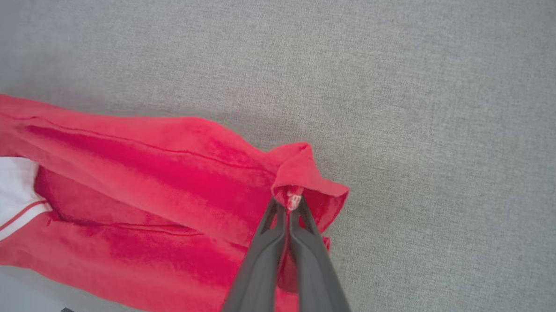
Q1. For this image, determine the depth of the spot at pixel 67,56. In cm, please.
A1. 26.0 cm

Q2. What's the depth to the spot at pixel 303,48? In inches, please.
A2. 8.3 in

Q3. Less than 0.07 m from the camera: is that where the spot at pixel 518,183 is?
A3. No

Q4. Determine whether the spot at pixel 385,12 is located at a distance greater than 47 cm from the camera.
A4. No

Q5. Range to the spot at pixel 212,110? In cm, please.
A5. 21.3 cm

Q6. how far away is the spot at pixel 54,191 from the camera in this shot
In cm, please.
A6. 22.9 cm

